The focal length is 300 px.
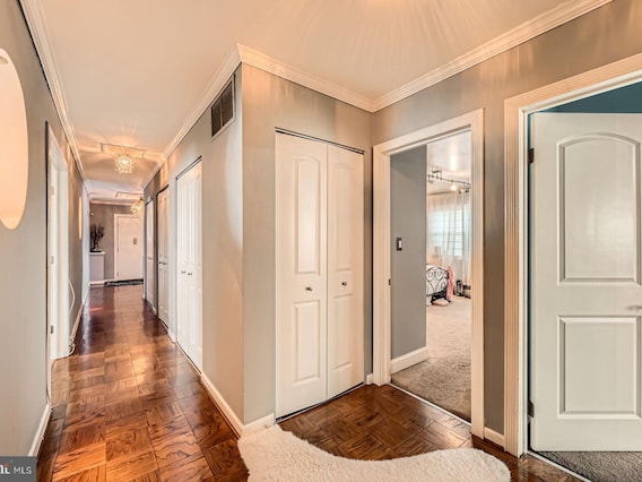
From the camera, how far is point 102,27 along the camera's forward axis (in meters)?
1.78

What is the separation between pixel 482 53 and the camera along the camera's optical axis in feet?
6.33

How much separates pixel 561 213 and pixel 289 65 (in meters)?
2.00

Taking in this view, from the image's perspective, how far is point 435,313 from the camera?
523 cm

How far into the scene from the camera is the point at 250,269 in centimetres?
201

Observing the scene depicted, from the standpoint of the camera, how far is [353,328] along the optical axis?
261 cm

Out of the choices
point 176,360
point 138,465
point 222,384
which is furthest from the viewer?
point 176,360

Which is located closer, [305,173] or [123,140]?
[305,173]

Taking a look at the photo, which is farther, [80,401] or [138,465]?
[80,401]

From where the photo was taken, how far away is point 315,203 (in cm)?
235

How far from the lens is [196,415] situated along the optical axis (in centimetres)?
223

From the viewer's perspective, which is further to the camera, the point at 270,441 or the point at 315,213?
the point at 315,213

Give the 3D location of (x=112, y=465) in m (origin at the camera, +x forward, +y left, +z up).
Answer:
(1.71, 1.19, -1.28)

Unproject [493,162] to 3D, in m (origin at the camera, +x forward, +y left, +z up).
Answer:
(1.90, -1.09, 0.50)

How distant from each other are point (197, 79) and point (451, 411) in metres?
3.22

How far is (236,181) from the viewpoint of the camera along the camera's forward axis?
208 cm

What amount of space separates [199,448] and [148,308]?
178 inches

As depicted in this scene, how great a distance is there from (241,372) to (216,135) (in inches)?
71.6

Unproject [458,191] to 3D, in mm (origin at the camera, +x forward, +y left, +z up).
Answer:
(7083, -3229, 1157)

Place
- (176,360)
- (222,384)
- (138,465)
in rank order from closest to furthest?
1. (138,465)
2. (222,384)
3. (176,360)

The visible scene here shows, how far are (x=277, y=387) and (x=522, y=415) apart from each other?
61.1 inches

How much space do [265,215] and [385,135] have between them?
1314 mm

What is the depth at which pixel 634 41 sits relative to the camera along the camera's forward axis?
4.65 feet
